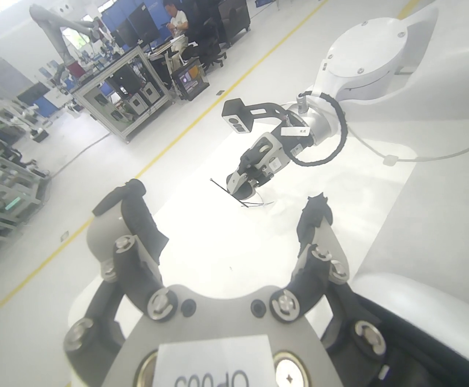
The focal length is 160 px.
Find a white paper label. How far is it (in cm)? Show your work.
Position in the image: (233, 362)
Edges: (157, 360), (272, 360)
Size in pixels = 272 - 157 = 115 px
True size ≈ 3.4 cm
Distance = focal length × true size / size in pixels = 160 × 3.4 / 115 = 4.7 cm
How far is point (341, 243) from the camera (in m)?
0.361
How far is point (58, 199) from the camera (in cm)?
276.3
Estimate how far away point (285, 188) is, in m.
0.487
